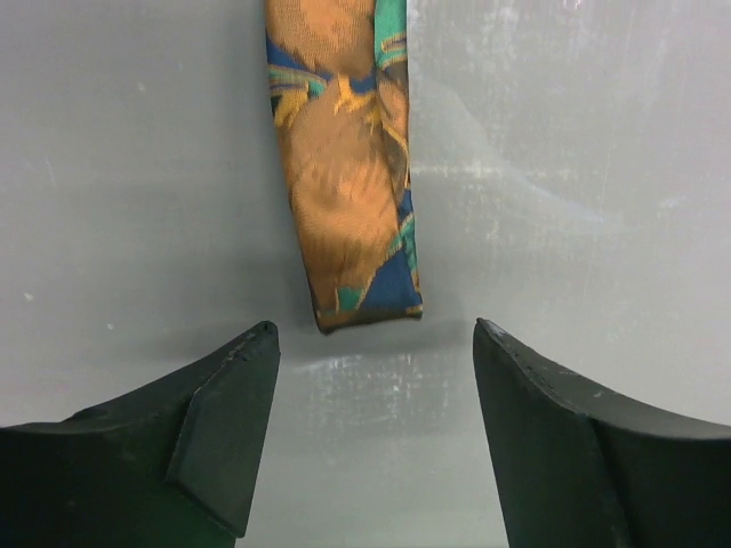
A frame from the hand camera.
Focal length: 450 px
Query: What's the depth of the point at column 451, row 139 in this frame?
Result: 146 millimetres
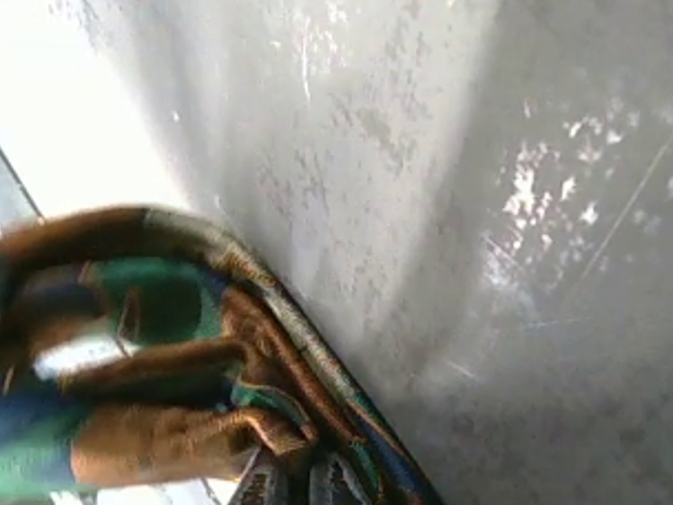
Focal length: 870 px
Query: What's the depth of the point at column 441, row 275 in this frame?
Result: 95 millimetres
